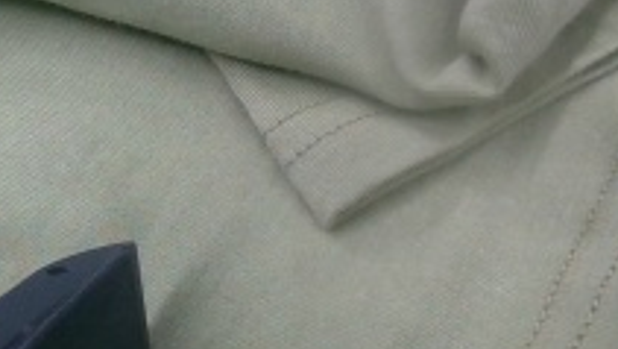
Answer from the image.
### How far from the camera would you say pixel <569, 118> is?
Approximately 11.4cm.

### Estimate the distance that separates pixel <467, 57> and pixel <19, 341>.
Just about 8.3cm.

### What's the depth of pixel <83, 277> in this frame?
Around 7.4cm.

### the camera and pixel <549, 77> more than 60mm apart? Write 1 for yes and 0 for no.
1

